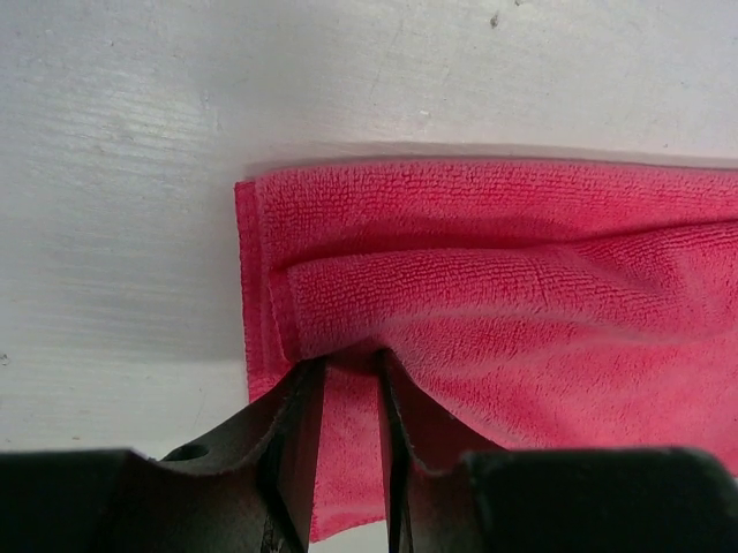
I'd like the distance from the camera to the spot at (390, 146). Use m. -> Around 0.118 m
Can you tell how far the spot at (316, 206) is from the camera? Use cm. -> Around 11.7 cm
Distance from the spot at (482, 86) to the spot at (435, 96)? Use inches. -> Around 0.5 in
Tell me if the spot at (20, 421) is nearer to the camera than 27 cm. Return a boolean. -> True
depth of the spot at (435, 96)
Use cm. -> Around 11.3 cm
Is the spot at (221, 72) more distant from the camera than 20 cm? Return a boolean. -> False
